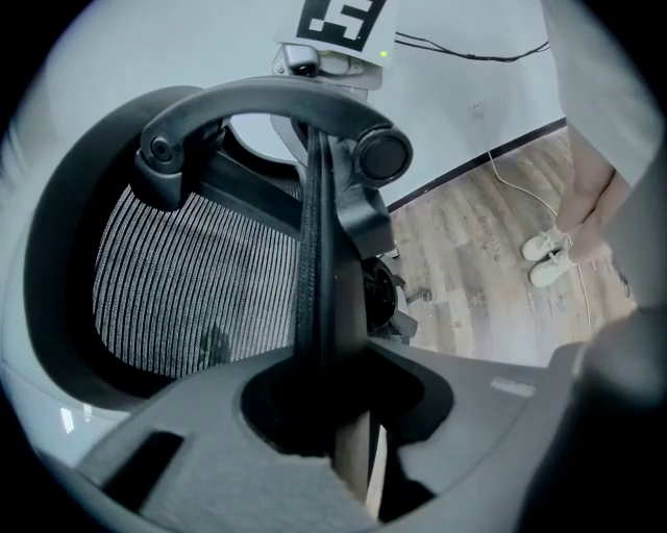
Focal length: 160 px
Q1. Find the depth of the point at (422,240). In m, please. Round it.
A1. 1.00 metres.

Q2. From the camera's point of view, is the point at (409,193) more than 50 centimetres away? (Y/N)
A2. Y.

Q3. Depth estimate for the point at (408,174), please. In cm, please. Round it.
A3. 93 centimetres.

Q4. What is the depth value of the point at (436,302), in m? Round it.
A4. 0.85 metres.

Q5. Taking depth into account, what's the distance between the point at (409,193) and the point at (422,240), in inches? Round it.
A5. 16 inches.

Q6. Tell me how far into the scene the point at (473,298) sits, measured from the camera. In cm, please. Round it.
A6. 70 centimetres.

